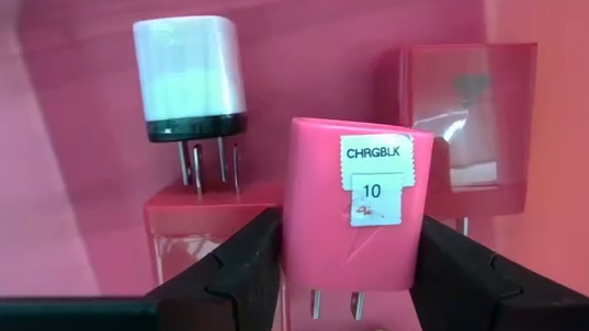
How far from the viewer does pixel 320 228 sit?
80mm

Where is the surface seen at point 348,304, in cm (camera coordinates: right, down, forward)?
(2.3, 5.8, 14.7)

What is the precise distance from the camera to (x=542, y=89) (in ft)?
0.433

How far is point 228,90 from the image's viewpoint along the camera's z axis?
0.104 meters

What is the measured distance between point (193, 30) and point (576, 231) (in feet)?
0.547

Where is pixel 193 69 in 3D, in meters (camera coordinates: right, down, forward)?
(-0.028, -0.026, 0.099)

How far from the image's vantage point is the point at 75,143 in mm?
131

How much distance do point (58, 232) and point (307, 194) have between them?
0.364 ft

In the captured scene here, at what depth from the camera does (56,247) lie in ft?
0.454

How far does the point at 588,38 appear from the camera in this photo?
129mm

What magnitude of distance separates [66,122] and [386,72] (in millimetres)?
114

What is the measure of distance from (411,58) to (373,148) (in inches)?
1.71

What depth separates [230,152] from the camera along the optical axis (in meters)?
0.129

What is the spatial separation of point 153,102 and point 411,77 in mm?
75

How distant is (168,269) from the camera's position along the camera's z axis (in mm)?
113

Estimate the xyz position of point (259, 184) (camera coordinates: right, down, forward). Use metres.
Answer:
(-0.012, 0.007, 0.129)

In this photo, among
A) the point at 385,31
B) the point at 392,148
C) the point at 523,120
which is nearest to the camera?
the point at 392,148

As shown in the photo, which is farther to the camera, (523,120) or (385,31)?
(385,31)

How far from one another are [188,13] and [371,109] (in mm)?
72

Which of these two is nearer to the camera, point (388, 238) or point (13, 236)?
point (388, 238)

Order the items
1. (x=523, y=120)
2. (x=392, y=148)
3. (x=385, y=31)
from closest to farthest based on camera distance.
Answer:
(x=392, y=148), (x=523, y=120), (x=385, y=31)

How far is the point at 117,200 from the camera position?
135 mm
